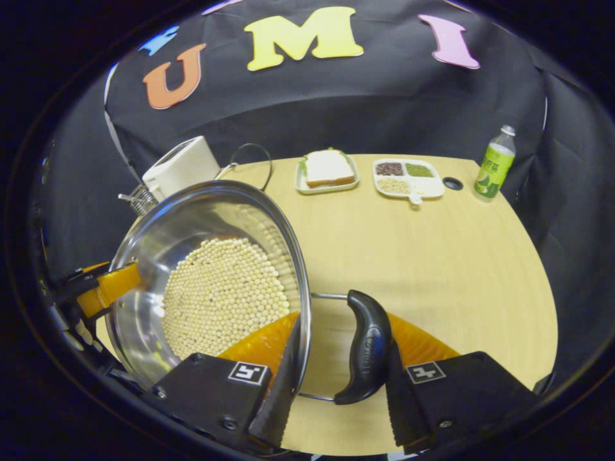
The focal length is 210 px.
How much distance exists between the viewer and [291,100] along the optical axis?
0.526 m

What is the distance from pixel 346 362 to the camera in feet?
0.701

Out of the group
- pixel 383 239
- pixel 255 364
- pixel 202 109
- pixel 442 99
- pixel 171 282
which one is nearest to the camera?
pixel 255 364

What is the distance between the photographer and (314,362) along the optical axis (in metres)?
0.222

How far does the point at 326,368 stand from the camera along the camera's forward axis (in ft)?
0.698

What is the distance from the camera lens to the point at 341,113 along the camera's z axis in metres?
0.544

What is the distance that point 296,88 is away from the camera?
48.7 cm

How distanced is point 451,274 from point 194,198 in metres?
0.385

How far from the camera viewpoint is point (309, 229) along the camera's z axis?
39.2 cm

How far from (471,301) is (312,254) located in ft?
0.921

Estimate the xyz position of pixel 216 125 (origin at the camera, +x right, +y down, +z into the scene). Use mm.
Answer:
(-341, -423, 595)

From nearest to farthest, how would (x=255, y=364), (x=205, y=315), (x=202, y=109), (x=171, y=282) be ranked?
(x=255, y=364)
(x=205, y=315)
(x=171, y=282)
(x=202, y=109)

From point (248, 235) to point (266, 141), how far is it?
0.561 metres

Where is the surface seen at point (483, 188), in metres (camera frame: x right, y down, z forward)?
(0.385, -0.112, 0.322)

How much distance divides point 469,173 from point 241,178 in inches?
26.00

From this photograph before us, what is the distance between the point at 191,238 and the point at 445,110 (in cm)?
77.1

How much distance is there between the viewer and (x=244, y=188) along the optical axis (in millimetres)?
187

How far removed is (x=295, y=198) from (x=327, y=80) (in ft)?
1.415

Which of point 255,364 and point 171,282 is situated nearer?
point 255,364

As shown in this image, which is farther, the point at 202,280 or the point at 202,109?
the point at 202,109

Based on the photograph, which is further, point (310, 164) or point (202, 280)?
point (310, 164)

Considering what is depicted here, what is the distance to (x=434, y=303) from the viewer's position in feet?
0.790

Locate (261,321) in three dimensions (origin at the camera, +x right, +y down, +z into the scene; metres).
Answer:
(-0.046, 0.096, 0.175)
